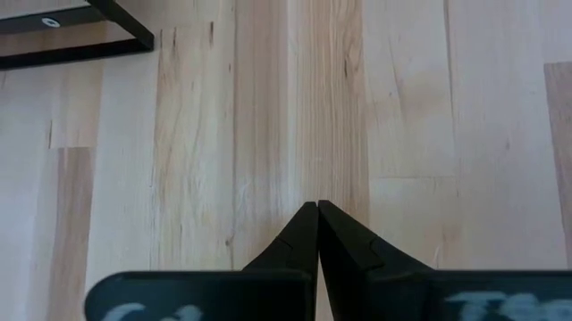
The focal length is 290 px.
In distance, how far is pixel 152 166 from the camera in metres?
0.184

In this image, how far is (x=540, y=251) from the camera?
0.137 meters

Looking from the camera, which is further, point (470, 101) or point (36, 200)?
point (36, 200)

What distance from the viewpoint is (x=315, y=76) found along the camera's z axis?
0.559ft

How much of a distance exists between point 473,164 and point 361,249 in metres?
0.114

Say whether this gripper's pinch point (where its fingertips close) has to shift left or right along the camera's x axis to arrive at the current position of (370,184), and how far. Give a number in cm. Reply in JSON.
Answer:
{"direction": "right", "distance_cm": 3.4}

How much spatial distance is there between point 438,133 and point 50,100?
0.260 meters

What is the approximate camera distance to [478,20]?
15.6cm

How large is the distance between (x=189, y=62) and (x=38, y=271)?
0.564 feet

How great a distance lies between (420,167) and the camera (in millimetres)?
153

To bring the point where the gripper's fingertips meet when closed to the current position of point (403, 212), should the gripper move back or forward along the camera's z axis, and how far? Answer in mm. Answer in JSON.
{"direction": "forward", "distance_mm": 42}

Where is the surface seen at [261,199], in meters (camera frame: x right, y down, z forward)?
(-0.016, 0.020, 0.168)

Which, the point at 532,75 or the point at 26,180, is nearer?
the point at 532,75

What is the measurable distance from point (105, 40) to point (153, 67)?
4.4 centimetres

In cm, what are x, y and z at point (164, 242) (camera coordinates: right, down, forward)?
(-7.6, 4.8, 17.6)

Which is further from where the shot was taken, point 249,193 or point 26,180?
point 26,180

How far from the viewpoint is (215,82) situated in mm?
183

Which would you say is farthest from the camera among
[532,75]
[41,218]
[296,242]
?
[41,218]

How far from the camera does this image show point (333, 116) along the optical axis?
0.542ft

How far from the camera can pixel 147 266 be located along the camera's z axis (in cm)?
17.6

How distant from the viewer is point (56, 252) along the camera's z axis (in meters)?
0.190

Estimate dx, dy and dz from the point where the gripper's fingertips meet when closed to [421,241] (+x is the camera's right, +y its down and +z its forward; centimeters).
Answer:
(5.8, 2.1, 3.8)

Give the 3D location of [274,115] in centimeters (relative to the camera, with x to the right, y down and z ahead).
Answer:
(-0.8, -2.9, 17.2)

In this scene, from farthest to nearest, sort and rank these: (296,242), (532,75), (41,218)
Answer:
1. (41,218)
2. (532,75)
3. (296,242)

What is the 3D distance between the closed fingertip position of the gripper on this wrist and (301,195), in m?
0.054

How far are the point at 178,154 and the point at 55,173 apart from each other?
94 millimetres

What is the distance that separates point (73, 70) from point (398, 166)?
0.757 ft
